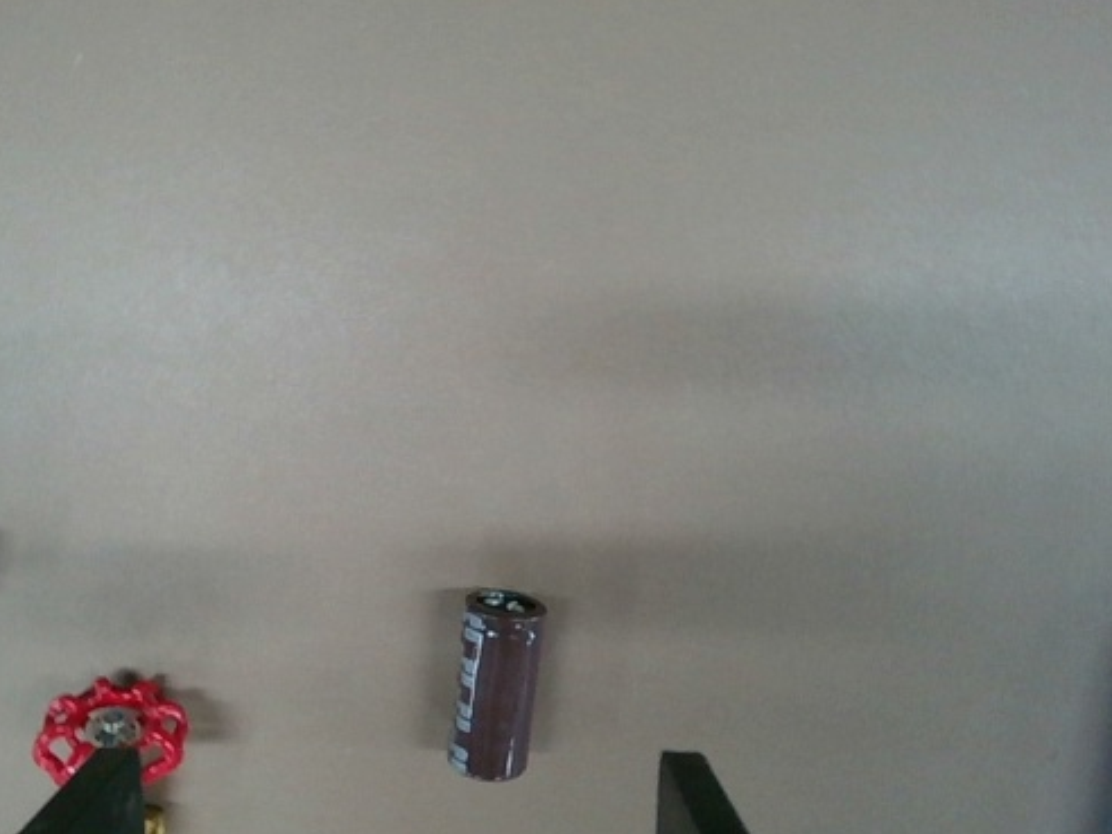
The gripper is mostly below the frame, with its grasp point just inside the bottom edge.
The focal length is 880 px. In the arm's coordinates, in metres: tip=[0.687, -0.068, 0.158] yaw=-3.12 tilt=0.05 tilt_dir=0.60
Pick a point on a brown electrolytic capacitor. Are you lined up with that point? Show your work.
Brown electrolytic capacitor: at (496, 683)
Spot straight below the gripper: (446, 584)
Offset right in the image ~ 0.017 m
Offset up in the image ~ -0.027 m
Image right, in the arm's axes = (cos(yaw), sin(yaw)) = (cos(-3.12), sin(-3.12)) = (-1.000, -0.022)
Image up, in the arm's axes = (-sin(yaw), cos(yaw)) = (0.022, -1.000)
Move = offset right * image right + offset up * image up = 0.017 * (-1.000, -0.022) + (-0.027) * (0.022, -1.000) = (-0.018, 0.027) m
Target = tip + move = (0.687, -0.068) + (-0.018, 0.027) = (0.669, -0.041) m
Length of the move = sqrt((-0.018)**2 + 0.027**2) = 0.032 m
Lined up (within 0.02 m)? 0.032 >= 0.02, so no
